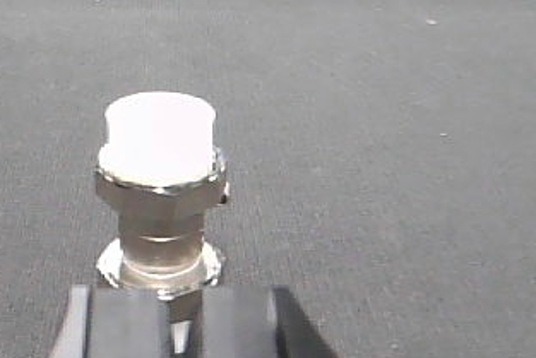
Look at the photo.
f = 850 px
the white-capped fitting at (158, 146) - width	1.5 in
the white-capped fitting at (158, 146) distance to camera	11.4 in
